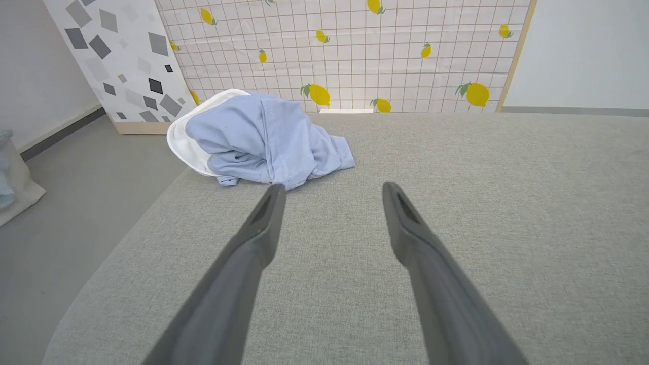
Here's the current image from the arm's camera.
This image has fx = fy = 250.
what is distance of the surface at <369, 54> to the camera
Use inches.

34.1

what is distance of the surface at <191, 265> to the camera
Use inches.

10.0

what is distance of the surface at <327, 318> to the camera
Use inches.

8.0

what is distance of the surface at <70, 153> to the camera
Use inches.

48.4

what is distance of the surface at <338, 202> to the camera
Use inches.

11.5

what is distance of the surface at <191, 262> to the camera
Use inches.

10.2

